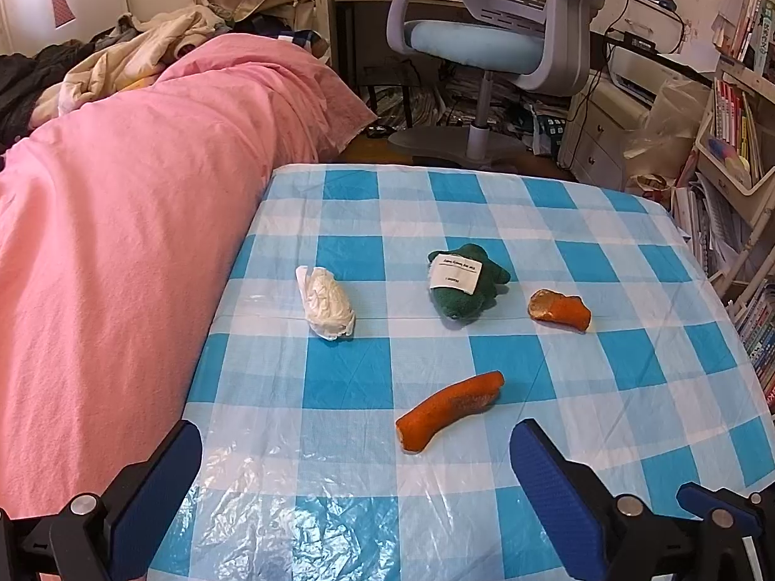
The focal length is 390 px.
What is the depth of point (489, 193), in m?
0.38
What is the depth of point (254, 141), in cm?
40.7
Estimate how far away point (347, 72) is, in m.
1.16
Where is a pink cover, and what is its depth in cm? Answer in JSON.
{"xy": [31, 328], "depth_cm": 20.8}
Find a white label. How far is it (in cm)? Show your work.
Position in the image: (448, 272)
Edge pixels: (430, 269), (478, 277)
Span in pixels = √((478 - 430)² + (277 - 269)²) = 49 px
Physical span ≈ 3.6 cm
Depth = focal length · physical span / span in pixels = 390 · 3.6 / 49 = 28.7 cm
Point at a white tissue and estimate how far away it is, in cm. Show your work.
Position in the image: (330, 314)
Edge pixels: (304, 306), (346, 295)
Span in pixels = √((346 - 304)² + (306 - 295)²) = 43 px
Physical span ≈ 3.1 cm
Depth = focal length · physical span / span in pixels = 390 · 3.1 / 43 = 28.1 cm
